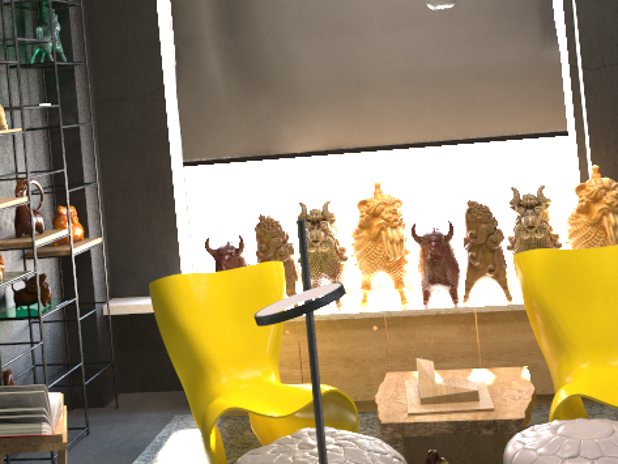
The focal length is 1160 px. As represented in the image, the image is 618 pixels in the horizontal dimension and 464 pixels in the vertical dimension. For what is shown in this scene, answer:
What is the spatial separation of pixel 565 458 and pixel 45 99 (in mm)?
3645

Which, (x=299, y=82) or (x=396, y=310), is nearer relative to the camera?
(x=396, y=310)

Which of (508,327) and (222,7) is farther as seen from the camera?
(222,7)

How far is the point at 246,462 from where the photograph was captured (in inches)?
89.8

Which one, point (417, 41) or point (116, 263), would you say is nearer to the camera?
point (417, 41)

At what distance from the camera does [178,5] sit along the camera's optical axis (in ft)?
21.7

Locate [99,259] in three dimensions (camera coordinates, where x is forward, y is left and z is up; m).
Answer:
(6.71, 1.21, -0.16)

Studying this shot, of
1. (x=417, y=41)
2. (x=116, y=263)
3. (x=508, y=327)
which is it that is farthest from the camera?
(x=116, y=263)

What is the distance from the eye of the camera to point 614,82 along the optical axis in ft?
20.0

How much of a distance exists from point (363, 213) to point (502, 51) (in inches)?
50.4

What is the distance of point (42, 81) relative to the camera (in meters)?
6.43

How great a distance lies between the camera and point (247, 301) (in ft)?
18.0

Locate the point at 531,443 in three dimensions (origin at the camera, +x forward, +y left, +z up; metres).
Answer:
(4.28, -0.78, -0.73)

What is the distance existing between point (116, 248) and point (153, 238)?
0.77 ft

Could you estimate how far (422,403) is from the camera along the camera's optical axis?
198 inches

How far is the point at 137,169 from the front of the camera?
22.2 ft

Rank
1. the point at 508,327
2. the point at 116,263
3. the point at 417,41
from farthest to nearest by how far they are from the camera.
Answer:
the point at 116,263, the point at 417,41, the point at 508,327

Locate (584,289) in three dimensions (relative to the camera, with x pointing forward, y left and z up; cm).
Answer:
(521, -120, -24)

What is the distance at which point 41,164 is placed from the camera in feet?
20.9

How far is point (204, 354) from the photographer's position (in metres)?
5.35

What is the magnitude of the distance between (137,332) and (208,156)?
1128 mm

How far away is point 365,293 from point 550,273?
1178 millimetres

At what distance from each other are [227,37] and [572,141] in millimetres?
2043
